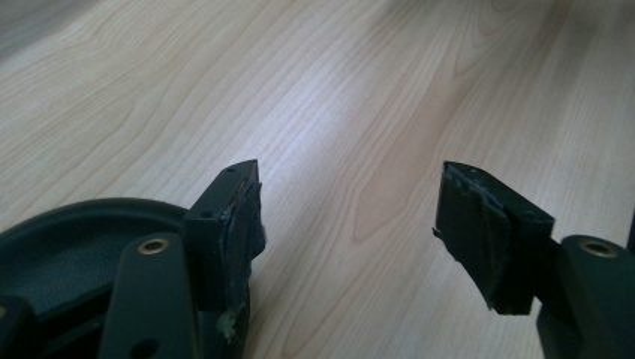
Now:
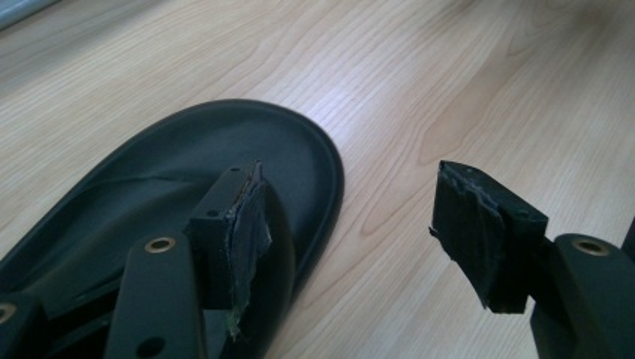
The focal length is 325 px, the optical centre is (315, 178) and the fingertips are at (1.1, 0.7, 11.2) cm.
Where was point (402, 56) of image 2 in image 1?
[335, 83]
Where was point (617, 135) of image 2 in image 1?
[591, 158]
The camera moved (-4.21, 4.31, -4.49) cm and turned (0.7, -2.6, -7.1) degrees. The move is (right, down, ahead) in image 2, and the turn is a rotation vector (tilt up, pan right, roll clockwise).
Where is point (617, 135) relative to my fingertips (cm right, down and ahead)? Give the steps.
In image 1: (591, 158)
Lens distortion: small
With the camera's turn undone = (591, 158) rotated by (-0.7, 2.6, 7.1) degrees = (618, 198)
Parallax in y = 198 - 135 = 63 px
Pixels from centre = 198 - 178 = 20 px
Depth = (focal length * move down - pixels from centre * move ahead) / parallax = (325 * 4.31 - 20 * (-4.49)) / 63 = (1400.75 - (-89.8)) / 63 = 1490.55 / 63 = 23.7 cm
Right of the camera ~ 22.2 cm
Down from the camera ~ -3.2 cm
From the fingertips = (right, down, depth) - fingertips = (22.2, -3.2, 23.7) - (1.1, 0.7, 11.2) = (21.1, -3.9, 12.5) cm
Between the fingers? no
